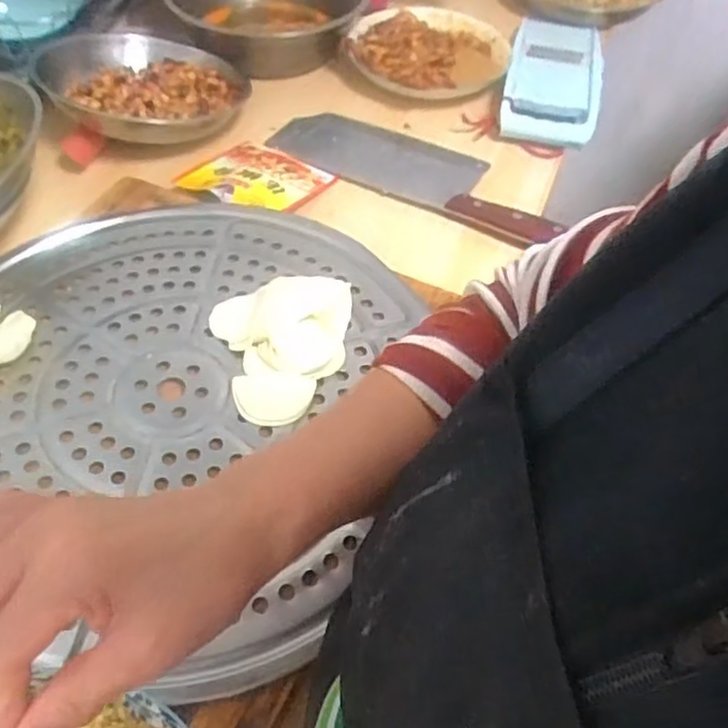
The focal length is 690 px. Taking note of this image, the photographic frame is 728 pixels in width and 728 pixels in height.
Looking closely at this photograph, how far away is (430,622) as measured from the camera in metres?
0.204

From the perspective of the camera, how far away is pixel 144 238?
606mm

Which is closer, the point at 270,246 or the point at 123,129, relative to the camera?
the point at 270,246

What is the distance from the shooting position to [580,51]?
0.879 meters

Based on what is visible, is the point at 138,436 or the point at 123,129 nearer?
the point at 138,436

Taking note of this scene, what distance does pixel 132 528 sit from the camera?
0.247 meters

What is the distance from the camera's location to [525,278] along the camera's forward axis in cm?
35.6

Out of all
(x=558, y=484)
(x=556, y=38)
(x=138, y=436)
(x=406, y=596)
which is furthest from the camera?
(x=556, y=38)

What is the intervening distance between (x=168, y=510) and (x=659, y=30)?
1149 millimetres

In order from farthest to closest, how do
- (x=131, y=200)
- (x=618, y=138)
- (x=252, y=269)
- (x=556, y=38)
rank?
(x=618, y=138) → (x=556, y=38) → (x=131, y=200) → (x=252, y=269)

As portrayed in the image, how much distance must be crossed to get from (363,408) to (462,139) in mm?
534

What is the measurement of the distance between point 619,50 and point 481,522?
1094 millimetres

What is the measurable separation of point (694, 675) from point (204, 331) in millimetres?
450

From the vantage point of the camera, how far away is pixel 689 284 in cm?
20.5

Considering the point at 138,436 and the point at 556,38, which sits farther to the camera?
the point at 556,38

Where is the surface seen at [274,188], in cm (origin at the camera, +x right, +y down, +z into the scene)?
(-8.8, -16.9, 67.3)

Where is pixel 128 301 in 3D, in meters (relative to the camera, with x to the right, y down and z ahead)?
(-0.192, -0.051, 0.554)

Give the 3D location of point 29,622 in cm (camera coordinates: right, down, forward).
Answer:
(-11.6, 8.9, 22.9)

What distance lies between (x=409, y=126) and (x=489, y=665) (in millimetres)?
704

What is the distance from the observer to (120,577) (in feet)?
0.778

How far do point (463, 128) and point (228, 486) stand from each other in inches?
24.44

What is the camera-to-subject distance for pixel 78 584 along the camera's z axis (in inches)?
9.10

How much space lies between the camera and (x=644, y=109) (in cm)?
121.0
